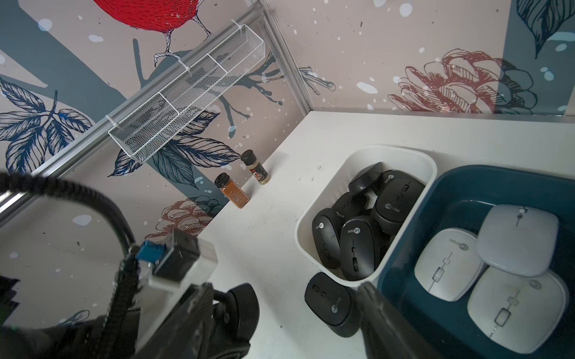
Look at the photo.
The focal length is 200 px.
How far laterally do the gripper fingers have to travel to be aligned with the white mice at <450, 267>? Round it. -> Estimate: 21 centimeters right.
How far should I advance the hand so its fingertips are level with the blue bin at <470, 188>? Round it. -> 20 centimeters from the fingertips.
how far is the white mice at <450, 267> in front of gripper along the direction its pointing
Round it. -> Approximately 12 centimeters.
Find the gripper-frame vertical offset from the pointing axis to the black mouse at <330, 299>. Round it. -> 20 centimeters down in the tool frame.
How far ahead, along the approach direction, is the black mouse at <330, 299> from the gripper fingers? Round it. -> Close to 13 centimeters.
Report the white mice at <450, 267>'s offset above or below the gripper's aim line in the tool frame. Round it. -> Go 12 centimeters down.
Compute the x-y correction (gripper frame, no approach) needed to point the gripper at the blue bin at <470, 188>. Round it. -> It's 27 centimeters right and 6 centimeters down in the gripper's frame.
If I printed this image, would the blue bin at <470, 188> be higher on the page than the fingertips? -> Yes.
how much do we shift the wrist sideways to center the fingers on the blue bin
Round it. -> 27 centimeters right, approximately.
